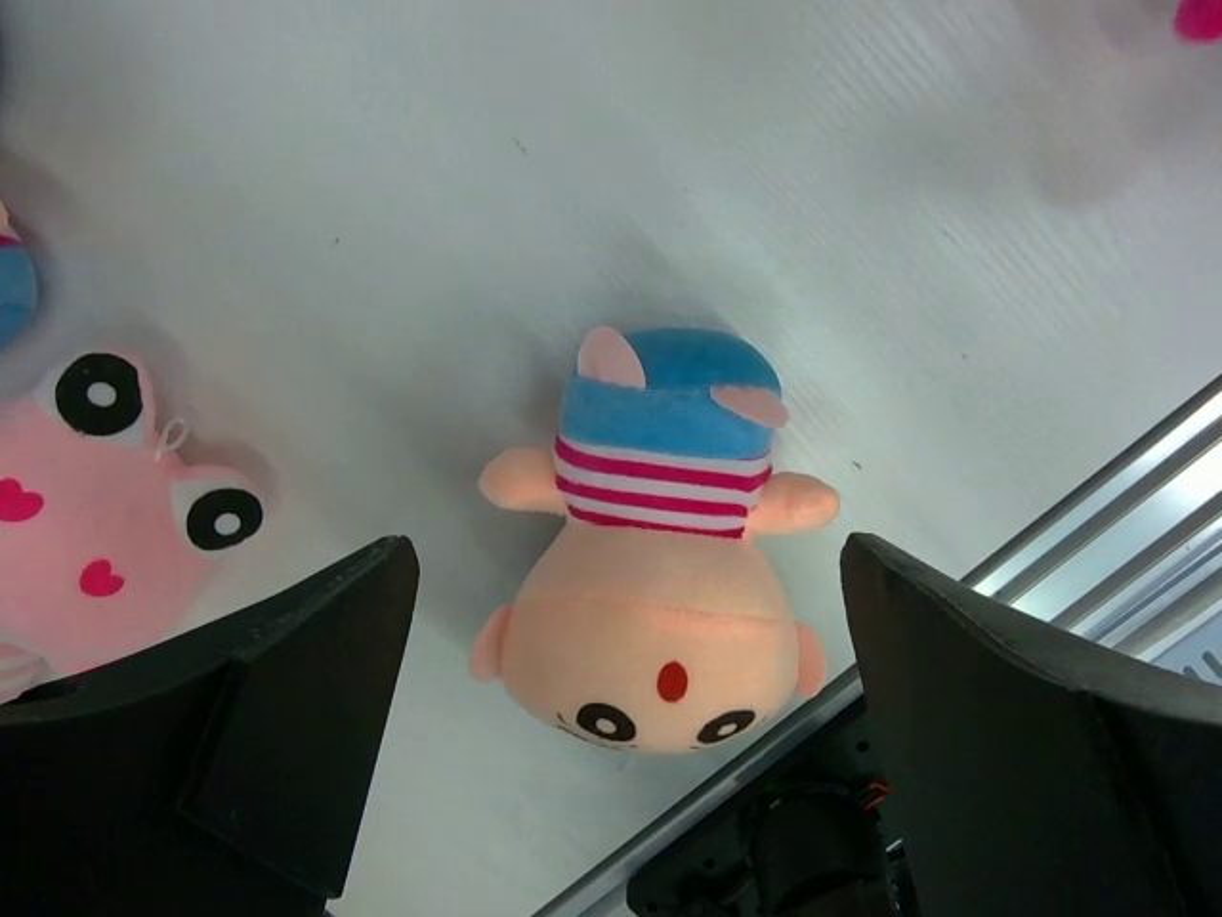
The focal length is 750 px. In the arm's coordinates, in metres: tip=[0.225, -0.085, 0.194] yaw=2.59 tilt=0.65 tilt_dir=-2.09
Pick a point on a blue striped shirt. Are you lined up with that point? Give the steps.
Blue striped shirt: pixel (659, 488)
Spot straight below the gripper: (636, 444)
Error right in the picture ≈ 0.008 m
Error up in the picture ≈ -0.015 m
Picture right, in the arm's axes = (cos(yaw), sin(yaw)) = (cos(2.59), sin(2.59)) = (-0.852, 0.524)
Picture up, in the arm's axes = (-sin(yaw), cos(yaw)) = (-0.524, -0.852)
Move = error right × picture right + error up × picture up = 0.008 × (-0.852, 0.524) + (-0.015) × (-0.524, -0.852) = (0.001, 0.017) m
Goal = tip + move = (0.225, -0.085) + (0.001, 0.017) = (0.226, -0.068) m
Distance to move = √(0.001² + 0.017²) = 0.017 m
Lined up (within 0.02 m)? 0.017 < 0.02, so yes
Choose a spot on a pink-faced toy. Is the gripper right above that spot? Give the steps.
Pink-faced toy: pixel (94, 507)
Spot straight below the gripper: (636, 444)
Error right in the picture ≈ -0.199 m
Error up in the picture ≈ -0.024 m
Picture right, in the arm's axes = (cos(yaw), sin(yaw)) = (cos(2.59), sin(2.59)) = (-0.852, 0.524)
Picture up, in the arm's axes = (-sin(yaw), cos(yaw)) = (-0.524, -0.852)
Move = error right × picture right + error up × picture up = -0.199 × (-0.852, 0.524) + (-0.024) × (-0.524, -0.852) = (0.182, -0.084) m
Goal = tip + move = (0.225, -0.085) + (0.182, -0.084) = (0.407, -0.169) m
Distance to move = √(0.182² + (-0.084)²) = 0.200 m
Lined up (within 0.02 m)? 0.200 ≥ 0.02, so no
